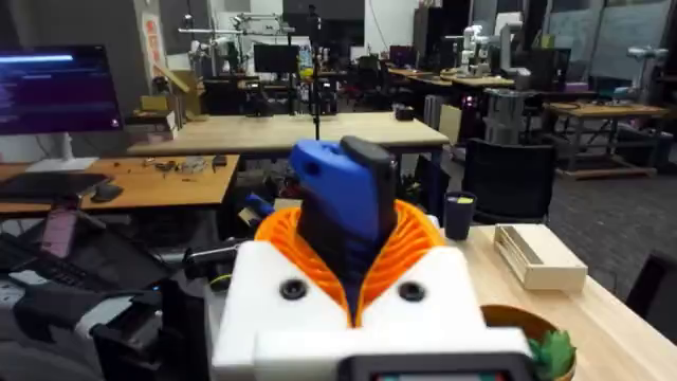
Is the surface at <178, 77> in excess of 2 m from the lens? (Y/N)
Y.
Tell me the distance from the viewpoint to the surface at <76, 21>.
Around 2.32 m.
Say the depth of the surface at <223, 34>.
Around 4.35 m.
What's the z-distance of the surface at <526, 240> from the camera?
Around 0.84 m.
